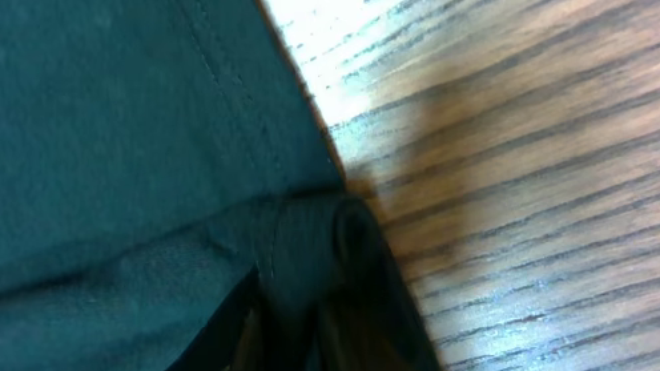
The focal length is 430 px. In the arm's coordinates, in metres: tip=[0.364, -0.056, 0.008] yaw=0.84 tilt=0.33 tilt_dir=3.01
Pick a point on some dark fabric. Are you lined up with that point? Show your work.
Dark fabric: pixel (96, 141)
Where the gripper would land: (293, 282)
Error right in the image ≈ -0.057 m
Error up in the image ≈ 0.029 m
Image right, in the arm's axes = (cos(yaw), sin(yaw)) = (cos(0.84), sin(0.84)) = (0.667, 0.745)
Image up, in the arm's axes = (-sin(yaw), cos(yaw)) = (-0.745, 0.667)
Move = error right × image right + error up × image up = -0.057 × (0.667, 0.745) + 0.029 × (-0.745, 0.667) = (-0.060, -0.023) m
Target = tip + move = (0.364, -0.056) + (-0.060, -0.023) = (0.304, -0.079) m
Distance to move = √((-0.060)² + (-0.023)²) = 0.064 m
Lined up (within 0.02 m)? 0.064 ≥ 0.02, so no
